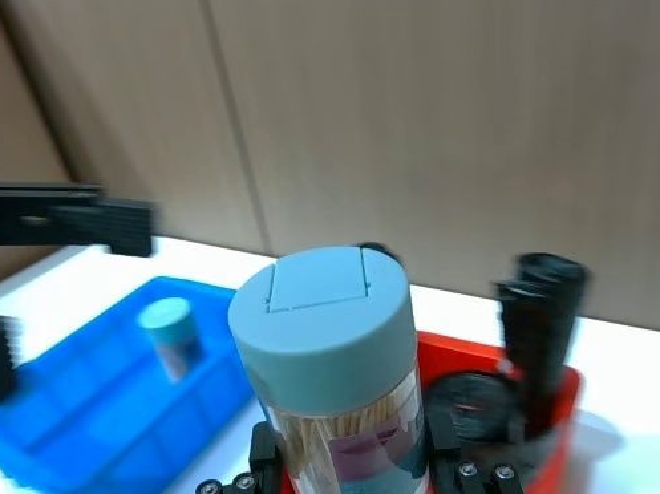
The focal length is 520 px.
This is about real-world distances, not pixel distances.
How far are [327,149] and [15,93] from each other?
53.7 cm

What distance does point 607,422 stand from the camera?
406 mm

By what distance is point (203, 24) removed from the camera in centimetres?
61.3

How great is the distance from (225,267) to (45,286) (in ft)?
0.931

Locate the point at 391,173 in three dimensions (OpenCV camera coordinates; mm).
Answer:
(66, -80, 572)

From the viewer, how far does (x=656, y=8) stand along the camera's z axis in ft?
1.238

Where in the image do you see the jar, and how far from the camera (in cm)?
(332,393), 11.4 cm

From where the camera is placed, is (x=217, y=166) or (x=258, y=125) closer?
(x=258, y=125)

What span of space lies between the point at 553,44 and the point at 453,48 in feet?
0.280

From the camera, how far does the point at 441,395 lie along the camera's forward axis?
0.244m

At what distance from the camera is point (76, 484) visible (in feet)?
1.144

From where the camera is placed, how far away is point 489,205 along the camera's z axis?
1.722 feet

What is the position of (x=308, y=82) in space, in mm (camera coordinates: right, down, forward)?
(-23, -177, 576)

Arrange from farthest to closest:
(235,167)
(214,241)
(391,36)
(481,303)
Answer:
(214,241) → (235,167) → (481,303) → (391,36)

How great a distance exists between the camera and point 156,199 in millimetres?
835

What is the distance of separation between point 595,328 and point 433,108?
27.1cm

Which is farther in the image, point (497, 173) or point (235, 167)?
point (235, 167)

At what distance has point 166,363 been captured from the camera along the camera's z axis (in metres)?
0.504
